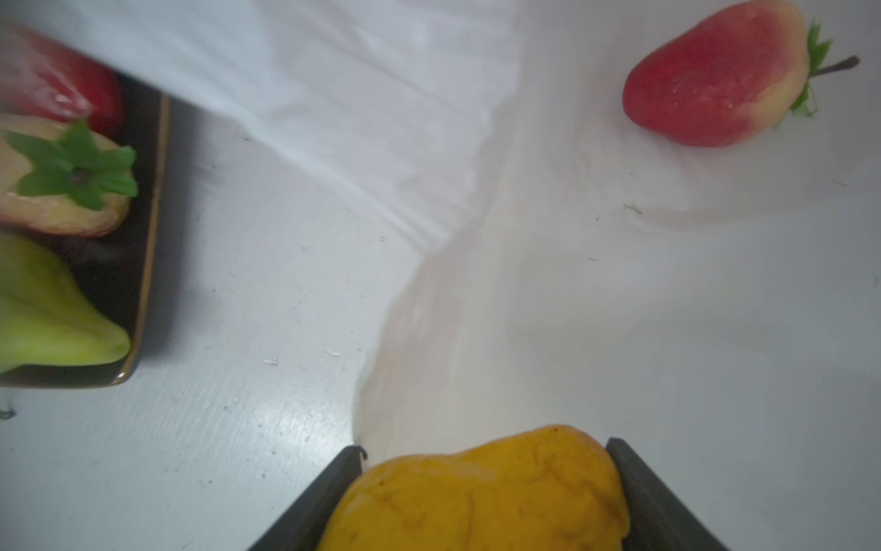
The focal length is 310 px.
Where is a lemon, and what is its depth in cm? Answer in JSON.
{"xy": [481, 496], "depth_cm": 6.4}
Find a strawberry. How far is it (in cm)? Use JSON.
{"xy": [716, 77], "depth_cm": 14.2}
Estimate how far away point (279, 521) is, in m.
0.064
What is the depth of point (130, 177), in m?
0.160
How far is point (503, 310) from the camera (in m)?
0.173
